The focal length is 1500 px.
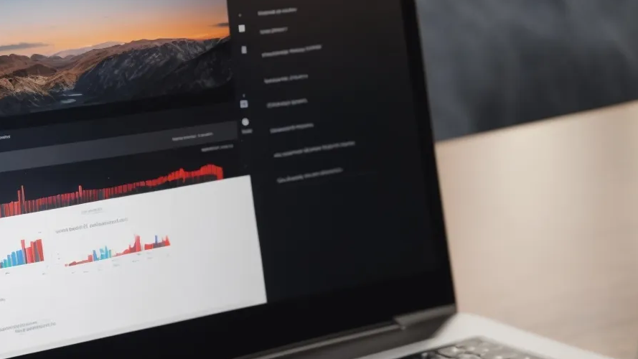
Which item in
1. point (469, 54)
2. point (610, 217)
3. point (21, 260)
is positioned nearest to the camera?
point (21, 260)

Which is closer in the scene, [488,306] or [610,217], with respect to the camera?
[488,306]

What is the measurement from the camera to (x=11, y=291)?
0.84 metres

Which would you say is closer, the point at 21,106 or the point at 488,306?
the point at 21,106

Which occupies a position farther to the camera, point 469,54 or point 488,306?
point 469,54

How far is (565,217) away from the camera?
1237 mm

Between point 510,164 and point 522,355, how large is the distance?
54cm

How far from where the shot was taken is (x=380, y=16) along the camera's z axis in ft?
3.24

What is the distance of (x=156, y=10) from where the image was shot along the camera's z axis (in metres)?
0.89

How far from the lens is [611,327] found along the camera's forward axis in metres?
0.97

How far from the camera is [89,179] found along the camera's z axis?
2.83 feet

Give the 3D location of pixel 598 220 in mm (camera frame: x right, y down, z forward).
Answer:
(230, 33, 1221)

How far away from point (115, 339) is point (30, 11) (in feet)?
0.64

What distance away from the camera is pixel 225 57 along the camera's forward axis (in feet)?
2.98

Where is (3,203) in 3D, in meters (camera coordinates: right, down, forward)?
(-0.18, 0.01, 0.84)

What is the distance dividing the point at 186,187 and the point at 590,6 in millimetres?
1412

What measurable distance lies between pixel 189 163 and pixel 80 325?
0.38ft

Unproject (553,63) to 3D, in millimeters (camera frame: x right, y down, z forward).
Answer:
(341, -169, 2164)

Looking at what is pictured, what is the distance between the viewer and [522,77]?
2147 millimetres

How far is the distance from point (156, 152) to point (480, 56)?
4.22ft

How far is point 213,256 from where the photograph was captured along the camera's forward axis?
903 mm

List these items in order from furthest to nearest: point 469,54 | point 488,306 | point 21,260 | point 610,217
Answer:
point 469,54
point 610,217
point 488,306
point 21,260

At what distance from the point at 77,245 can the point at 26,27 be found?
5.0 inches
